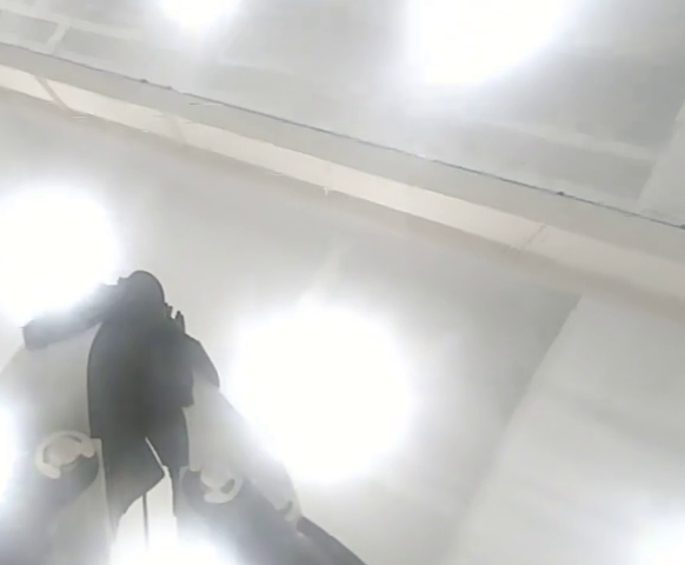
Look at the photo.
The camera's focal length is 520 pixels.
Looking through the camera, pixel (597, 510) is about 2239 mm away.
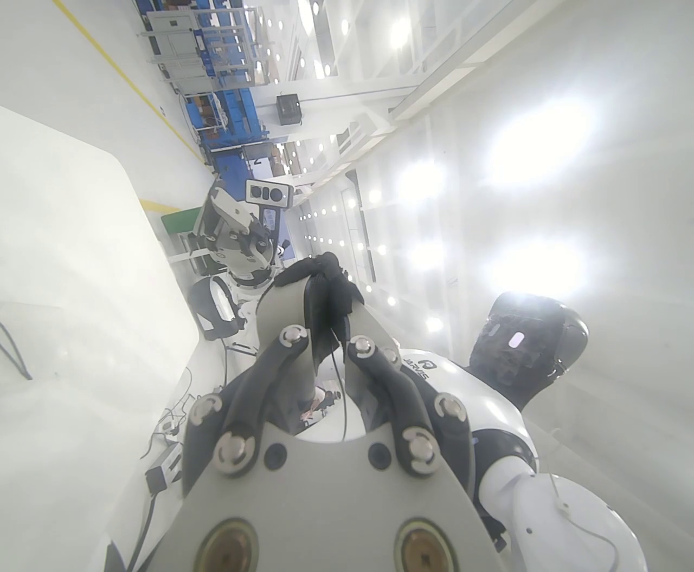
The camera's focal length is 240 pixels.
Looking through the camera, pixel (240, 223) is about 249 mm away.
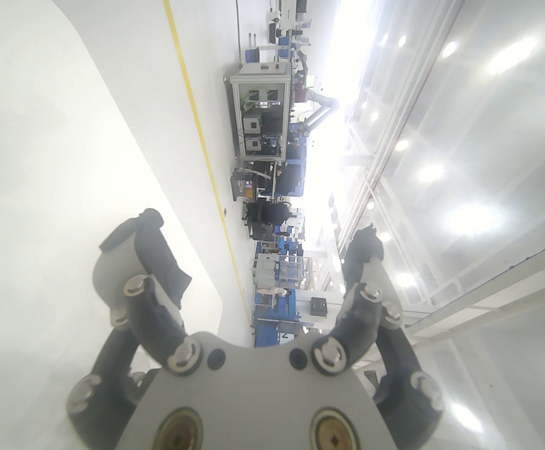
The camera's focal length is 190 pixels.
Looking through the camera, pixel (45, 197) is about 236 mm away.
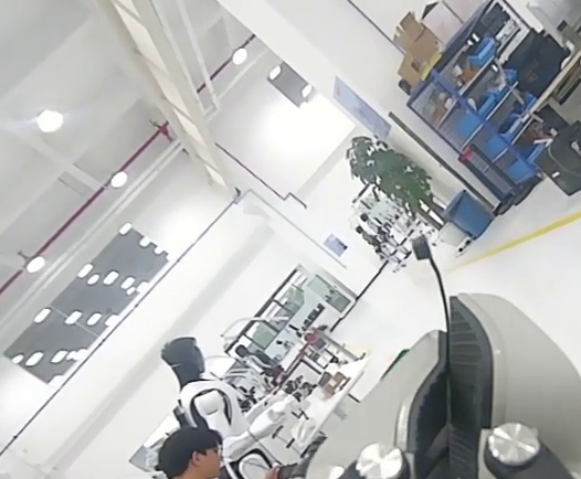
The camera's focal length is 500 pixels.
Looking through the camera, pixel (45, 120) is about 6702 mm away.
